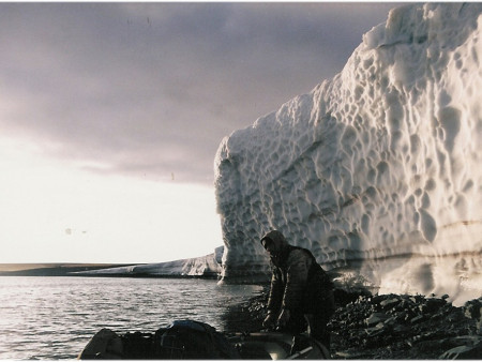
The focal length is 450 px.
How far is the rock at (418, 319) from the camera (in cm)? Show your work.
Opposite edges: (410, 322), (424, 316)
Actual size ~ 28.8 cm
Size in pixels = sqrt((424 - 410)**2 + (322 - 316)**2) = 15 px
Depth = focal length * actual size / size in pixels = 450 * 28.8 / 15 = 864.0 cm
